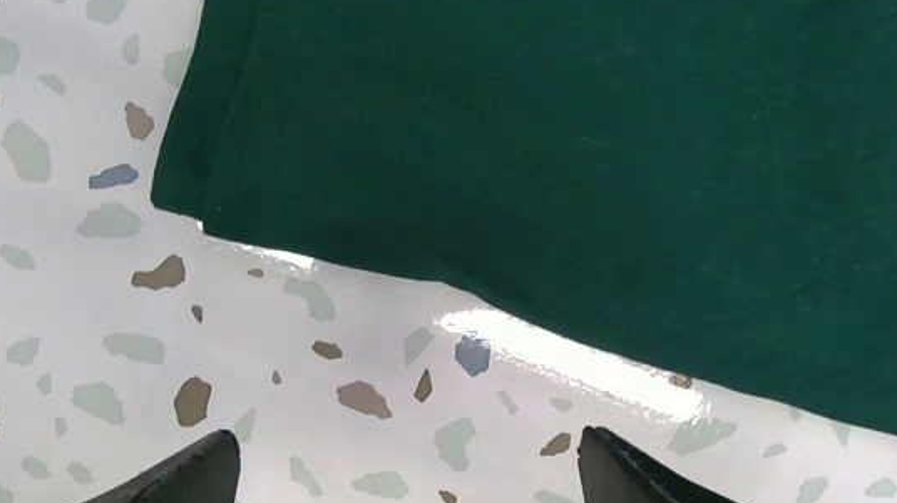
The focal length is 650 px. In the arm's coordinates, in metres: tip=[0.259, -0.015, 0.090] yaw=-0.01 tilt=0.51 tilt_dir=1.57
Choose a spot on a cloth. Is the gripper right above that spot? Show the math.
Cloth: at (603, 124)
Going straight down, the gripper lands at: (420, 325)
Gap right in the image ≈ 0.056 m
Gap up in the image ≈ 0.067 m
Image right, in the arm's axes = (cos(yaw), sin(yaw)) = (cos(-0.01), sin(-0.01)) = (1.000, -0.010)
Image up, in the arm's axes = (-sin(yaw), cos(yaw)) = (0.010, 1.000)
Move = gap right × image right + gap up × image up = 0.056 × (1.000, -0.010) + 0.067 × (0.010, 1.000) = (0.057, 0.066) m
Target = tip + move = (0.259, -0.015) + (0.057, 0.066) = (0.316, 0.051) m
Length of the move = √(0.057² + 0.066²) = 0.087 m
Lined up (within 0.02 m)? 0.087 ≥ 0.02, so no
